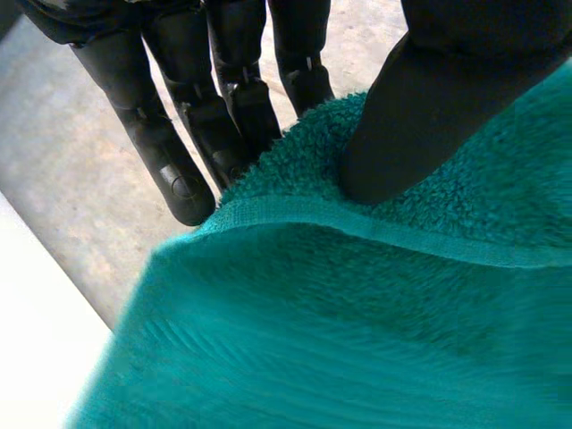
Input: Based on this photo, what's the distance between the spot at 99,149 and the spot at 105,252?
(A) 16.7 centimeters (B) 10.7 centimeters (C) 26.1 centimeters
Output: (C) 26.1 centimeters
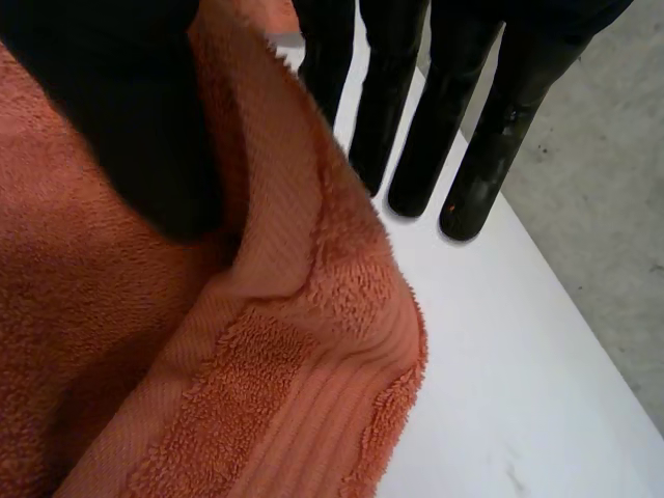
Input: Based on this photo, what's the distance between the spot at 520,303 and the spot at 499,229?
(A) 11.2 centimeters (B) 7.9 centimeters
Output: (A) 11.2 centimeters
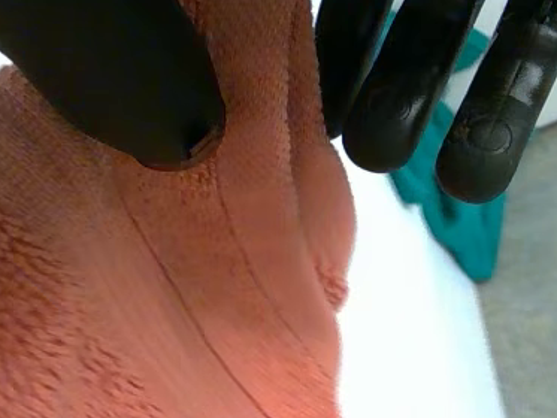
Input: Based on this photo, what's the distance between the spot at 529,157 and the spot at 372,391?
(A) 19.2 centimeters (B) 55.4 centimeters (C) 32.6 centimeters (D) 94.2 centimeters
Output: (B) 55.4 centimeters
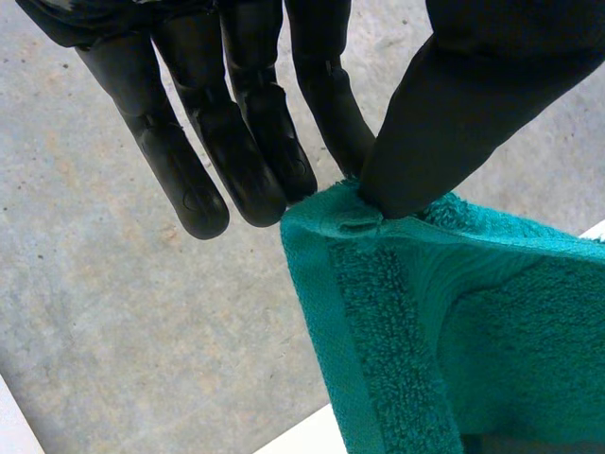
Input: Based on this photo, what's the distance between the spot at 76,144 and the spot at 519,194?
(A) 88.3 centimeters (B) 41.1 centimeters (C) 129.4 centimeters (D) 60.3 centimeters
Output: (A) 88.3 centimeters
